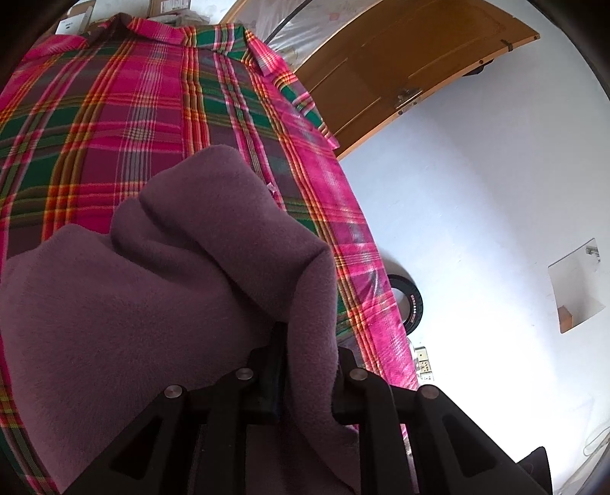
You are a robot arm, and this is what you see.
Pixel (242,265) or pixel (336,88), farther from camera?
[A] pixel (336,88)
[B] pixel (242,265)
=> A
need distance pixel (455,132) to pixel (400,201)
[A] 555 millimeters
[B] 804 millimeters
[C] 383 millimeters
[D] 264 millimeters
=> A
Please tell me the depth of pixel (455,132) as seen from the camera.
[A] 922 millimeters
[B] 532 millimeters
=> A
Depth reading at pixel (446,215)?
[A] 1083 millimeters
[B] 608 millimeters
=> A
